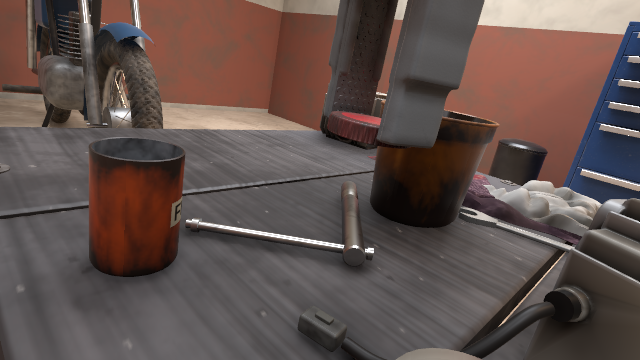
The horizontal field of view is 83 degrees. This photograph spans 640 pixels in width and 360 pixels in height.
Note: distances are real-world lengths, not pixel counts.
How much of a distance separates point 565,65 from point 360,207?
7.397ft

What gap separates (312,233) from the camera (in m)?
0.262

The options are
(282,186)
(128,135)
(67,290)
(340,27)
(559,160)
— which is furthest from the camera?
(559,160)

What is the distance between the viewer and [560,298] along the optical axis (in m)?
0.146

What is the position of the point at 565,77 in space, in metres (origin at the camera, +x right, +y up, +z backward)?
(1.372, 0.573, -2.031)

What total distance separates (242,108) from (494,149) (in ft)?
7.715

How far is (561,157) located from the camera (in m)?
2.078

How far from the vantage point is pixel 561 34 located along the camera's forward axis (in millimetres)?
2026

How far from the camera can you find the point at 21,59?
232.9cm

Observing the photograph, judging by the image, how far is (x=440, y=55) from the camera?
153 mm

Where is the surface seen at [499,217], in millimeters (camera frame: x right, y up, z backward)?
(184, -38, -372)

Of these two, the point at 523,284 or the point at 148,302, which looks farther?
the point at 523,284

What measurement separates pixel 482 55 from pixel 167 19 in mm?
2348

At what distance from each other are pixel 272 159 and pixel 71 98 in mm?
1397

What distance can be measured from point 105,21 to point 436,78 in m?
3.081

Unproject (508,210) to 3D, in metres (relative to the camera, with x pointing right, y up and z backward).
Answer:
(0.193, -0.031, -0.372)

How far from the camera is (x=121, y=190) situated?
0.535ft

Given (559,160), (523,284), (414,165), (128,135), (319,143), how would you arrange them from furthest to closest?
1. (559,160)
2. (319,143)
3. (128,135)
4. (414,165)
5. (523,284)

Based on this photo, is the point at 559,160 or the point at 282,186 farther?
the point at 559,160

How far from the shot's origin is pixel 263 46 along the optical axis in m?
3.554

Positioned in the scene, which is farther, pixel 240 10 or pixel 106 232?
pixel 240 10

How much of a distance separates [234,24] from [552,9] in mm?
2448

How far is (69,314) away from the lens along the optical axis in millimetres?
148
